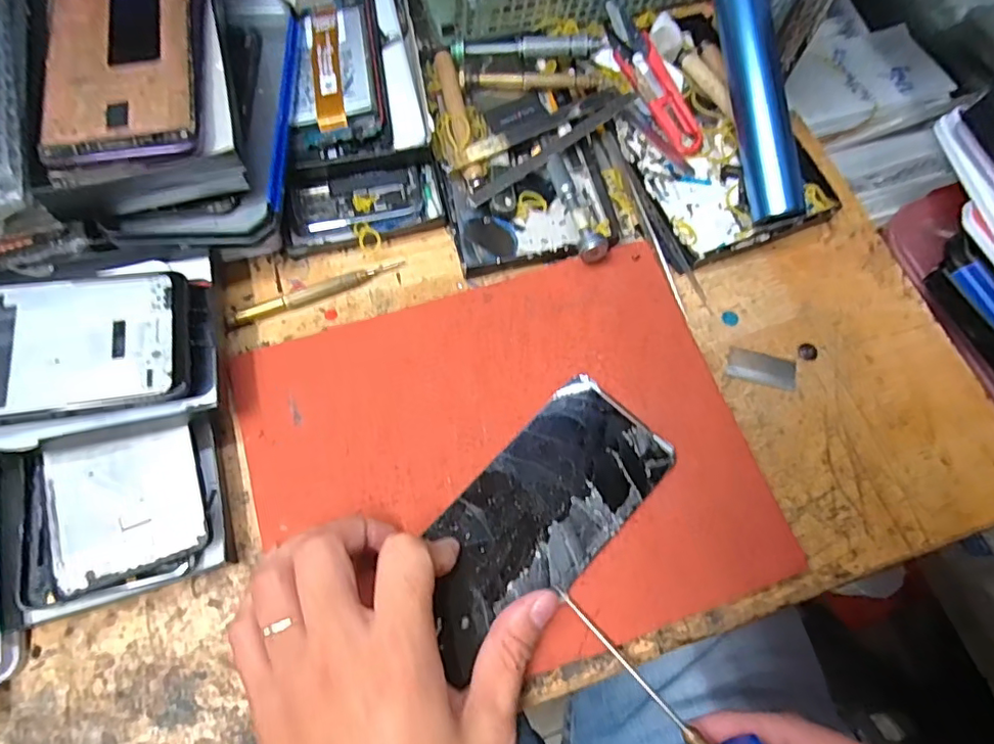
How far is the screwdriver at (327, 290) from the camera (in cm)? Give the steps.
Edge pixels: (227, 323), (403, 262)
Physical size across the view ≈ 11.0 cm
Apparent size = sqrt((403 - 227)^2 + (323 - 262)^2) = 186 px
Focal length ≈ 580 px
Distance = focal length * physical size / apparent size = 580 * 11.0 / 186 = 34.3 cm
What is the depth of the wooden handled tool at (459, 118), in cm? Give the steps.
Edge pixels: (436, 50), (475, 187)
Physical size across the view ≈ 9.1 cm
Apparent size = sqrt((475 - 436)^2 + (187 - 50)^2) = 142 px
Distance = focal length * physical size / apparent size = 580 * 9.1 / 142 = 37.2 cm
